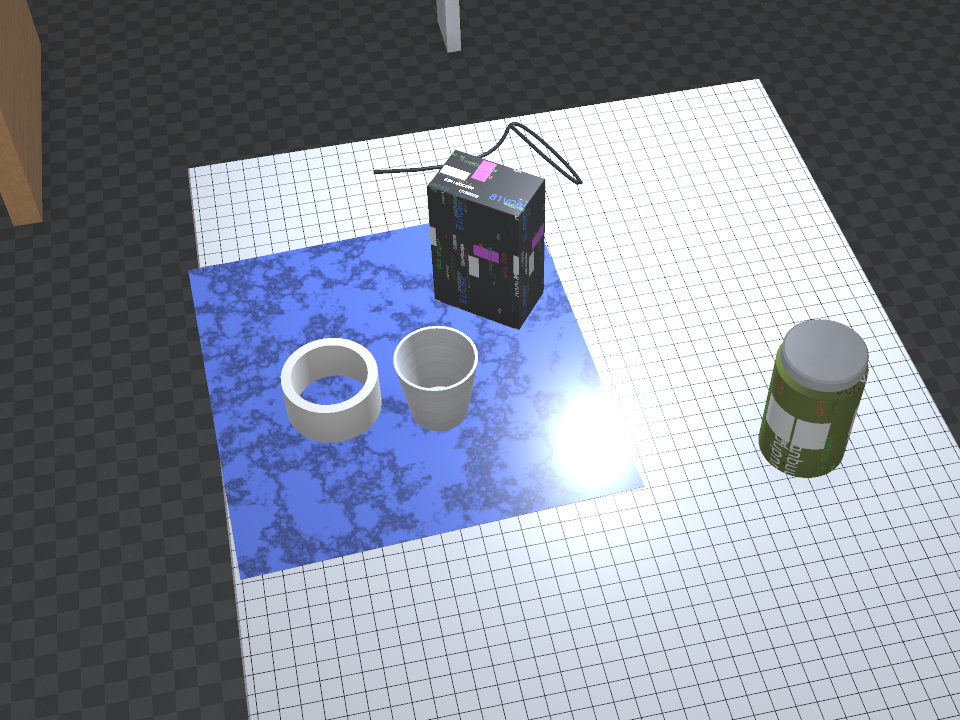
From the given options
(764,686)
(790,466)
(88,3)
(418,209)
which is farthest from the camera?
(88,3)

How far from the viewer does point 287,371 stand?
1.358 m

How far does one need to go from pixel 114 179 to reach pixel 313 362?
1757 mm

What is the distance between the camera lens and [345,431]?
1351mm

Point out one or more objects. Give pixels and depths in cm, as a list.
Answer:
- jar (813,398): 122.4 cm

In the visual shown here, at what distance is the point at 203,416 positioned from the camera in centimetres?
256.1

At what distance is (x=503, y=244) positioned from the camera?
53.57 inches

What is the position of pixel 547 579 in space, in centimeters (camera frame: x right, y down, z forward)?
(6.2, 20.0, 125.6)

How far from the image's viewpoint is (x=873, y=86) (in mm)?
3125

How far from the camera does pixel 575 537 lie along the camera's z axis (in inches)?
50.55

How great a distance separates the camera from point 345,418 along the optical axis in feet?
4.382

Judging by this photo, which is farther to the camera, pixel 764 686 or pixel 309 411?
pixel 309 411

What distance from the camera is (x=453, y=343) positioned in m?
1.355

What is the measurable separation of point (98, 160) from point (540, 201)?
1.908 meters

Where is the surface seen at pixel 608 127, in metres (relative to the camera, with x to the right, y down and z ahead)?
(0.154, -0.279, 1.654)

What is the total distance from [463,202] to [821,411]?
0.394m

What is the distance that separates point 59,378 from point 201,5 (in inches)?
46.65

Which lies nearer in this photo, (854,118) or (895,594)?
(895,594)
